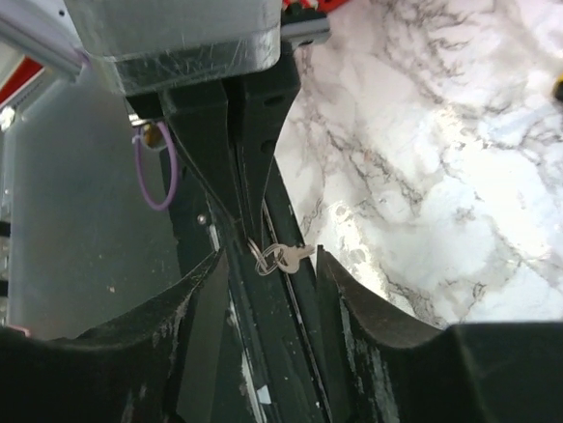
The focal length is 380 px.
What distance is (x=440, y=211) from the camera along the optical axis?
31.7 cm

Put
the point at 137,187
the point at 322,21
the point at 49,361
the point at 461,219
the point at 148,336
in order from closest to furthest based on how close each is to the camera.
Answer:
the point at 49,361 → the point at 148,336 → the point at 322,21 → the point at 461,219 → the point at 137,187

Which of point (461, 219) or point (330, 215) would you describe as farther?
point (330, 215)

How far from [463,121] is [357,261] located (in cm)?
15.4

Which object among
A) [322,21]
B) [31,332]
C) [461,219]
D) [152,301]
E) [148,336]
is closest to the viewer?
[148,336]

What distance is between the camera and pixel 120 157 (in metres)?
0.580

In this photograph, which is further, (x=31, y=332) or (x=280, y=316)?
(x=31, y=332)

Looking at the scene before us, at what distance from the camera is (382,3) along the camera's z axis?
0.404m

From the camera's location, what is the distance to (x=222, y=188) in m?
0.179

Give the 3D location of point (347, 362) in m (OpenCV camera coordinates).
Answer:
(0.014, 0.032, 0.079)

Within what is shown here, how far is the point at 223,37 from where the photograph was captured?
0.301ft

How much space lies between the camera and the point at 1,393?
0.037m

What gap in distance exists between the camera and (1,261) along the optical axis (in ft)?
2.238

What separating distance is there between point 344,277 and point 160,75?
82 millimetres

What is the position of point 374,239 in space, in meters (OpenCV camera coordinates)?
(0.084, 0.025, 0.341)

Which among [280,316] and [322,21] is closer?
[322,21]

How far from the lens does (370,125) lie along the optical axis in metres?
0.374

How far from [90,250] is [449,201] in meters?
0.490

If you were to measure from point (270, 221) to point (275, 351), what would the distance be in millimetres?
131

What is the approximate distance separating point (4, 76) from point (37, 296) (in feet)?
4.951

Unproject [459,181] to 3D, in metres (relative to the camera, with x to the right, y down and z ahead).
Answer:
(0.150, -0.026, 0.316)

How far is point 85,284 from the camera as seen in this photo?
0.541 metres

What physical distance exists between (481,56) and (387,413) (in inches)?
14.26
